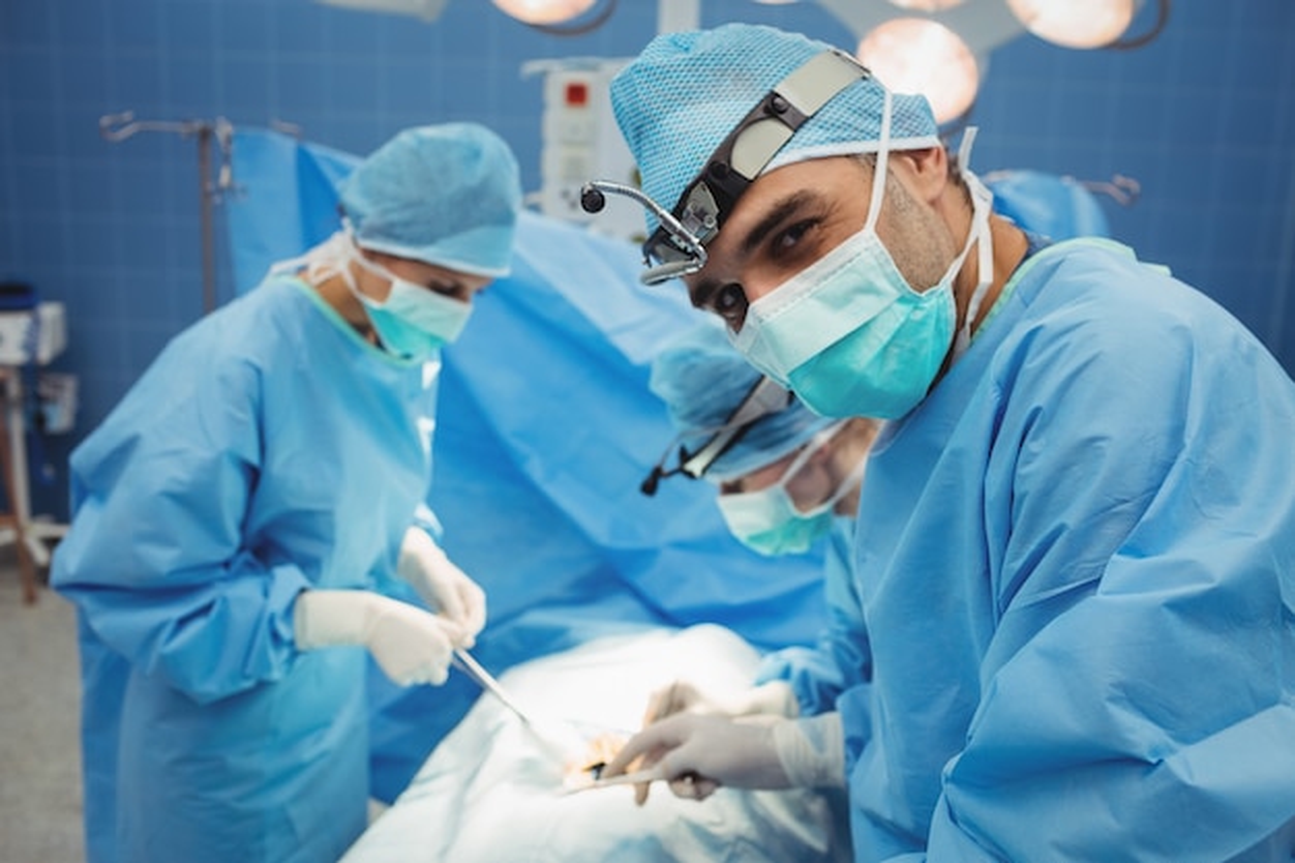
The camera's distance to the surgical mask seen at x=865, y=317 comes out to 1.33 meters.
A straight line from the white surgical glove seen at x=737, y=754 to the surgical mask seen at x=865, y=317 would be 0.47 meters long.
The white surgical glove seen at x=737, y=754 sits 1.61 meters from the camera.
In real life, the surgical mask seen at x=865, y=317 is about 0.20 meters long.
